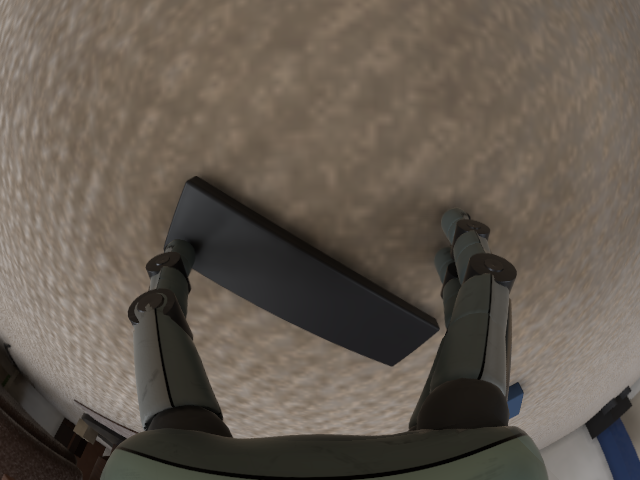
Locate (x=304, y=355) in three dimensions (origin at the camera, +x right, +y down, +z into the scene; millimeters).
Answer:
(-12, 90, 186)

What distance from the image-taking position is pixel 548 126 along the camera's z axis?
0.099 meters

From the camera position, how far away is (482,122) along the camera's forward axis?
0.343 ft

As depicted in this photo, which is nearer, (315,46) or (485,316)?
(485,316)

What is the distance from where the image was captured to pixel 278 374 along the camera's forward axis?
0.659 ft

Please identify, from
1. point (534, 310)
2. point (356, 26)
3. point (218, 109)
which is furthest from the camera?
point (534, 310)

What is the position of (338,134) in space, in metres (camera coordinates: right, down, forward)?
(0.009, -0.050, 0.114)

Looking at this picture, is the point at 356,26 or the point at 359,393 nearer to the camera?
the point at 356,26

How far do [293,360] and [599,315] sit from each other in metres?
0.375

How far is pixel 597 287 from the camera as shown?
0.153 metres

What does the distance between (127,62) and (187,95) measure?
0.052 metres

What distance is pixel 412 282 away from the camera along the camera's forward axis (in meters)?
0.150

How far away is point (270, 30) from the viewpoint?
90mm

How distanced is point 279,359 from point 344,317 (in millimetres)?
80

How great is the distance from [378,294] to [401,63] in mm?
122

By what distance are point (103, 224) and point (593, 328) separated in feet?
1.765

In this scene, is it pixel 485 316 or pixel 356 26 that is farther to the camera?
pixel 356 26

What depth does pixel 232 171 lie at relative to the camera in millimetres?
123

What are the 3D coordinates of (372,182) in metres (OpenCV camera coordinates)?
(0.026, -0.029, 0.124)

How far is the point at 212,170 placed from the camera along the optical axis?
12.3cm

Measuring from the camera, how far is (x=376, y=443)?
0.029 metres

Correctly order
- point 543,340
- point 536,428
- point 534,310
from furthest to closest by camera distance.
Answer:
point 536,428
point 543,340
point 534,310

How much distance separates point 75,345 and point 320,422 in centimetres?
37.2
